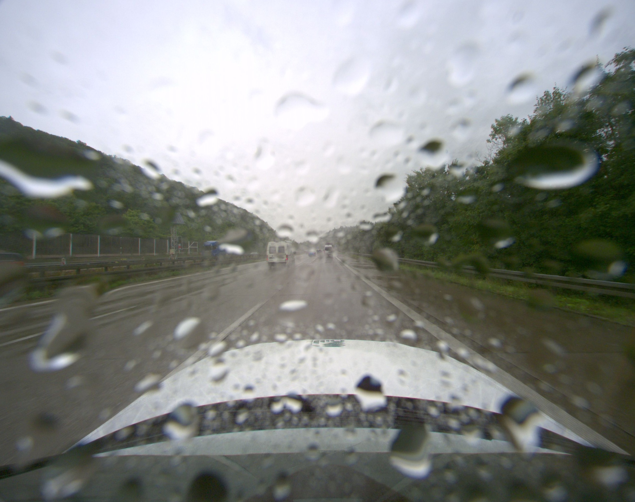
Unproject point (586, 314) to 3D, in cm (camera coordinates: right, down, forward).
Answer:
(588, 142, 528)

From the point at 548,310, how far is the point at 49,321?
12.0 m

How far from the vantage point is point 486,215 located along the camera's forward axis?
1397cm

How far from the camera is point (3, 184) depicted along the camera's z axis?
94.4 ft

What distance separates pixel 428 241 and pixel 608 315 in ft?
60.7

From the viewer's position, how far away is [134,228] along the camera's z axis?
145 ft

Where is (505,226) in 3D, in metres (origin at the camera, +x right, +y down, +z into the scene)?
(9.93, -1.21, 12.88)

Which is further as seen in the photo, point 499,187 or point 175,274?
point 175,274

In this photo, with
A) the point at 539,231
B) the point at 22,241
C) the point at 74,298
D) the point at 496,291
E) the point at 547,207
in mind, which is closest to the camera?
the point at 496,291

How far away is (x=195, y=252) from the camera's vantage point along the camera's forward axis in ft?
214

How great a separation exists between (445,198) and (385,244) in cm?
1908

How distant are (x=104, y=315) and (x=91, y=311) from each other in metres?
1.07

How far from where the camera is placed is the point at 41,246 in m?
30.0

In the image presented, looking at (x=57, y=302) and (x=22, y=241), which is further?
(x=22, y=241)

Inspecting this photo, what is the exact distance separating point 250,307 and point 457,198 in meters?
19.7

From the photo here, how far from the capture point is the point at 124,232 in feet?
138

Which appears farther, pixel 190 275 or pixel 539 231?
pixel 190 275

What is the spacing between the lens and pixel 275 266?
2021 cm

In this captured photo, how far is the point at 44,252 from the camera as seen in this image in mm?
30426

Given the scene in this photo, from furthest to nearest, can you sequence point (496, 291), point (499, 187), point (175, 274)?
point (175, 274) > point (499, 187) > point (496, 291)

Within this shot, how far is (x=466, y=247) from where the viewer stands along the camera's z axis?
15.8 m

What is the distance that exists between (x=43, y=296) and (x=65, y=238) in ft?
114

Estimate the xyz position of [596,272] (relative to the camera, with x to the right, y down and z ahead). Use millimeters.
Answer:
(10053, 819, 8696)
